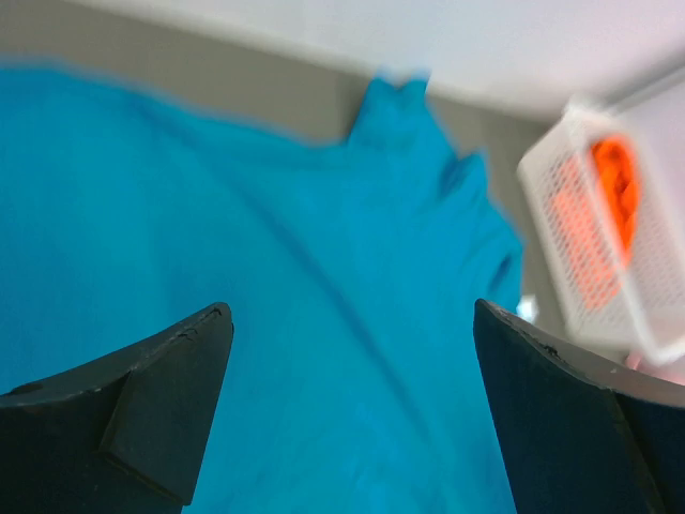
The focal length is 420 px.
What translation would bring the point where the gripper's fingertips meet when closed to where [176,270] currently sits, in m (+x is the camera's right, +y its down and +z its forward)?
(-0.121, -0.010, 0.142)

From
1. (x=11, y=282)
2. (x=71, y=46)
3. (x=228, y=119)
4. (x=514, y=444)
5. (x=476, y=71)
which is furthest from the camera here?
(x=476, y=71)

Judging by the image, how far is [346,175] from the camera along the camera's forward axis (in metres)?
0.410

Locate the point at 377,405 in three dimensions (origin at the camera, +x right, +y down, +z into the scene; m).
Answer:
(0.025, 0.127, 0.359)

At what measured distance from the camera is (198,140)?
326 mm

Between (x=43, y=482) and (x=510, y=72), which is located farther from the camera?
(x=510, y=72)

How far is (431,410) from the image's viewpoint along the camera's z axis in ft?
1.288

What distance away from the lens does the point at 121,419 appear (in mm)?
79

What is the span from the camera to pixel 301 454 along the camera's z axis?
0.308m

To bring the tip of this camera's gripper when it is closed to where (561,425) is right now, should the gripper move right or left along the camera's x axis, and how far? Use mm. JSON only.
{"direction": "right", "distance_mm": 43}

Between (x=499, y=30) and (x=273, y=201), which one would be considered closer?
(x=273, y=201)

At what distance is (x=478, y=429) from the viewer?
421mm

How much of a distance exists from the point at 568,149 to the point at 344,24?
1.124 ft

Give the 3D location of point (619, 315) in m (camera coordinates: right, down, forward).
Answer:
(0.335, 0.071, 0.511)

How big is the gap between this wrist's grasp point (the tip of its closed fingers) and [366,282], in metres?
0.243

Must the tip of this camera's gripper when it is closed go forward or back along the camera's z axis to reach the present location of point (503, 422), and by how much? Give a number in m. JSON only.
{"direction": "back", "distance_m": 0.030}

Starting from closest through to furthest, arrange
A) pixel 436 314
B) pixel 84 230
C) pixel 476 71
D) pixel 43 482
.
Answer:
pixel 43 482 < pixel 84 230 < pixel 436 314 < pixel 476 71

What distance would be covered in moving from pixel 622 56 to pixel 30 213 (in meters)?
0.719

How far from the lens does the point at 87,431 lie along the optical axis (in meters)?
0.069

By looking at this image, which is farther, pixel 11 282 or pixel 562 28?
pixel 562 28

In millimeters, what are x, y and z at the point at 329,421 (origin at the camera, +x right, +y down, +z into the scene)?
(-15, 129, 328)

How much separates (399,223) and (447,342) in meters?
0.133

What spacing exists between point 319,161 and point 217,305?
277 millimetres

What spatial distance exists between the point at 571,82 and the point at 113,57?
24.33 inches

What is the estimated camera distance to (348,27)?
1.356 feet

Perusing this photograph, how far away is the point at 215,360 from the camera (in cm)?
13.2

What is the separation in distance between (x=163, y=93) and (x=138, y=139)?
0.050 metres
